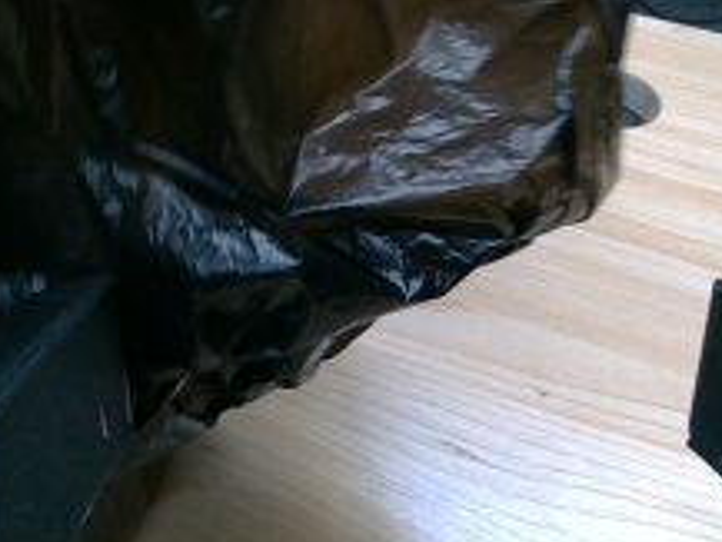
Say the depth of the spot at (301,167). -> 0.088 m
how far away is the spot at (347,457) from the camera in this shot -> 0.216 m
When you look at this picture and think about how far things are from the camera, which would you say is nearer, the spot at (324,227) or the spot at (494,483)? -> the spot at (324,227)
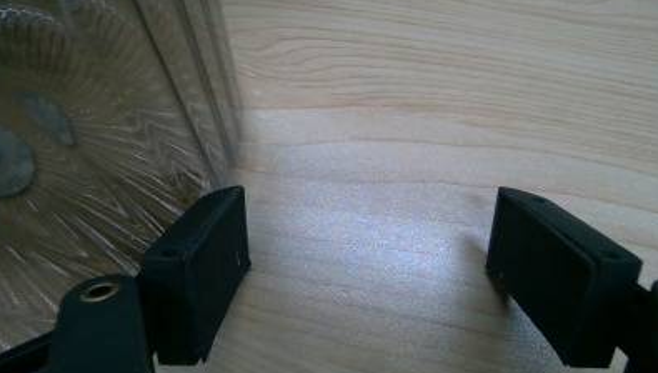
Say the depth of the spot at (164,100). -> 0.073 m
how far away is the spot at (612,213) from the camera in this shot -> 0.112 m
When you look at this picture and think about how far things are from the camera, which would you say is nearer, the spot at (149,27) or the spot at (274,174)? -> the spot at (149,27)
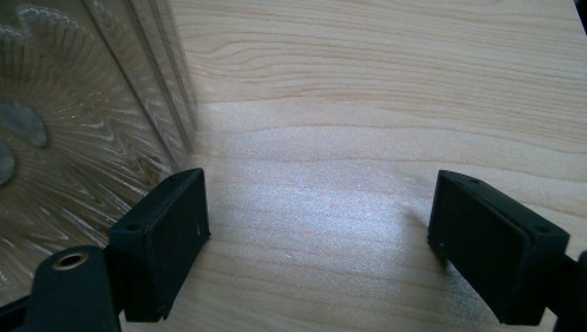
Say the depth of the bin wall near (90,118). -> 0.066 m
how far away is the spot at (125,291) from the camera in this shot -> 0.060 m
When you look at this picture and think about how far things are from the camera, which would you say is nearer, the spot at (97,154) or the spot at (472,295)? -> the spot at (97,154)
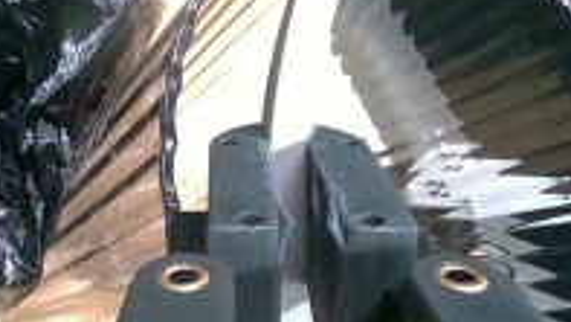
Say the depth of the spot at (82,152). -> 0.202 m
how far away is the spot at (24,30) from the camera in this shot -> 0.258 m
When you look at this picture and think about how far things are from the camera, which would you say is nearer, the spot at (560,36) or the spot at (305,47)? -> the spot at (305,47)
